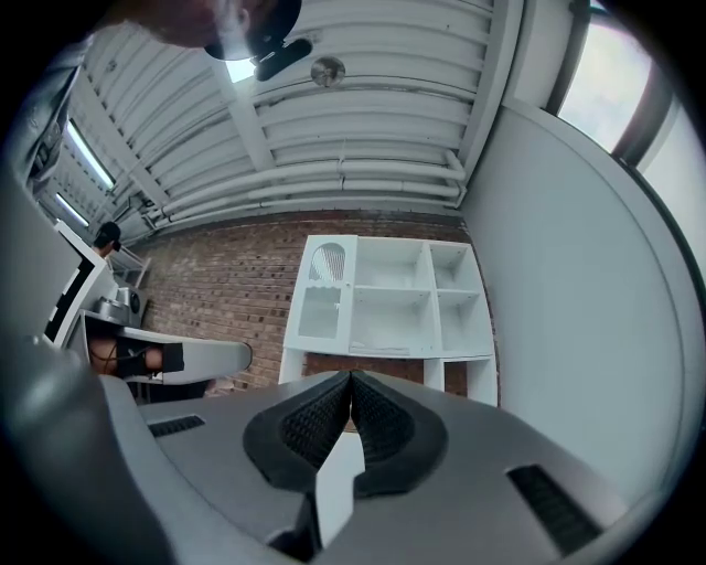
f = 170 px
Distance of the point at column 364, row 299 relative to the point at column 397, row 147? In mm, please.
~1409 millimetres
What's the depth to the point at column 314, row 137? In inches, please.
About 46.3 inches.
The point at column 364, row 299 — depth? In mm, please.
It's 942 millimetres away.
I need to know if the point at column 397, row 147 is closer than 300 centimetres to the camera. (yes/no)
yes
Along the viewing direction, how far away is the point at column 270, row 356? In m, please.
Somewhere near 0.974 metres.
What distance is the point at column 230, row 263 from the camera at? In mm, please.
About 1330 millimetres.
